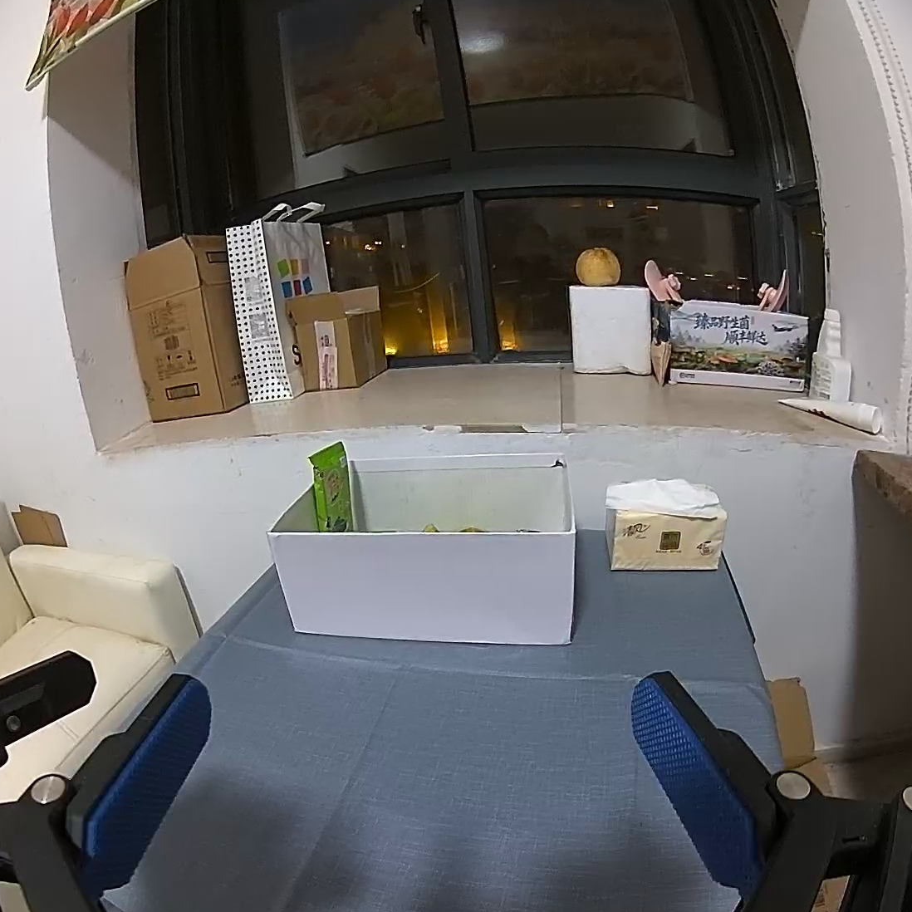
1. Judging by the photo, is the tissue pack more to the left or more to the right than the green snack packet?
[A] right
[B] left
[A]
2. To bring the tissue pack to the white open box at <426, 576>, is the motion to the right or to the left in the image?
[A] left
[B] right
[A]
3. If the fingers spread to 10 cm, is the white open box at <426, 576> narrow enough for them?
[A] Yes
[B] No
[B]
